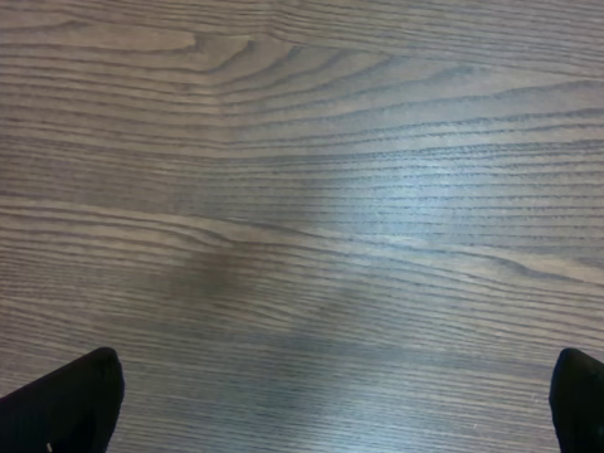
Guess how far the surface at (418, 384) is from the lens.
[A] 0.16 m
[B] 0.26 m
[B]
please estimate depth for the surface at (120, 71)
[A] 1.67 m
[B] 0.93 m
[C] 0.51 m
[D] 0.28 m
[D]
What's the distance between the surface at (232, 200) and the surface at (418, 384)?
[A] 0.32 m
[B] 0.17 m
[B]
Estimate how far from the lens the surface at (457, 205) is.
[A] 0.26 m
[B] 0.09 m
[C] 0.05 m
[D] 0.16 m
[A]
